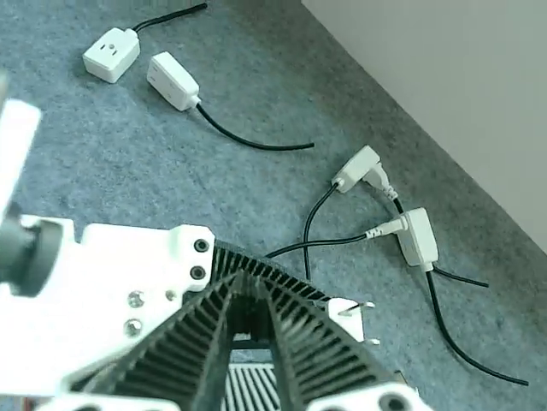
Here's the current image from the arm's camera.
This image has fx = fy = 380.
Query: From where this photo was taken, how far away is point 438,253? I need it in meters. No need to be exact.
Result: 0.37 meters
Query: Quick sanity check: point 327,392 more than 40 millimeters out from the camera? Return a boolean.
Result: True
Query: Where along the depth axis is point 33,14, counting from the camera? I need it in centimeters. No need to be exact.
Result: 34 centimeters
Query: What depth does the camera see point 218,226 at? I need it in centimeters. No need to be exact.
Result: 31 centimeters
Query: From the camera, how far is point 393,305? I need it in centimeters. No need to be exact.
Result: 32 centimeters
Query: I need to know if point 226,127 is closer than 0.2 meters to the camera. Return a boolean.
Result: False
